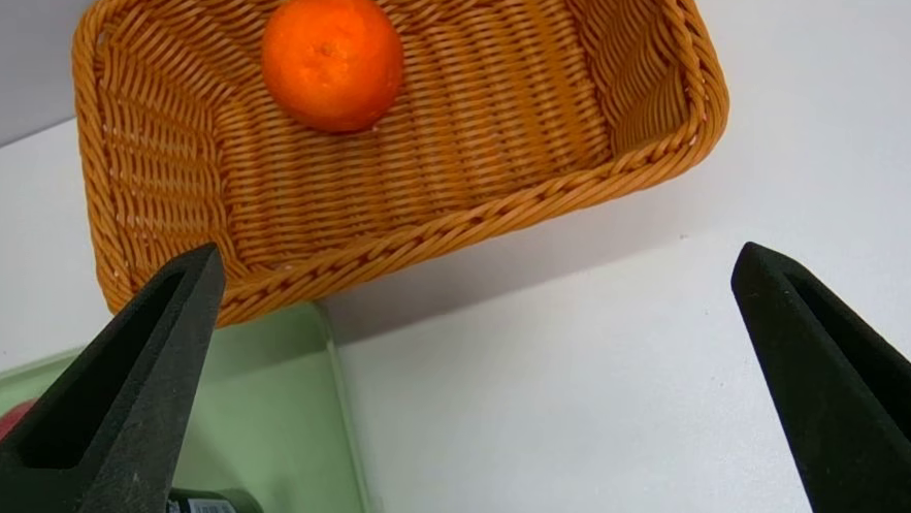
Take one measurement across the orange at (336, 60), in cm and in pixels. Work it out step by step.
Actual size ≈ 7.1 cm
Endpoints: (261, 60), (403, 60)
Apparent size = 403 − 261 = 142 px
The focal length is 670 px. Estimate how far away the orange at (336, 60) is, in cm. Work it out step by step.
Depth = focal length × actual size / apparent size = 670 × 7.1 / 142 = 33.5 cm
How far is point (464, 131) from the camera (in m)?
0.373
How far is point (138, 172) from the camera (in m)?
0.352
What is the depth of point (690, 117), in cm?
26.8
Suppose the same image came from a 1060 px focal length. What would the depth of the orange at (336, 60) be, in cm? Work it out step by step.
Depth = focal length × actual size / apparent size = 1060 × 7.1 / 142 = 53.0 cm
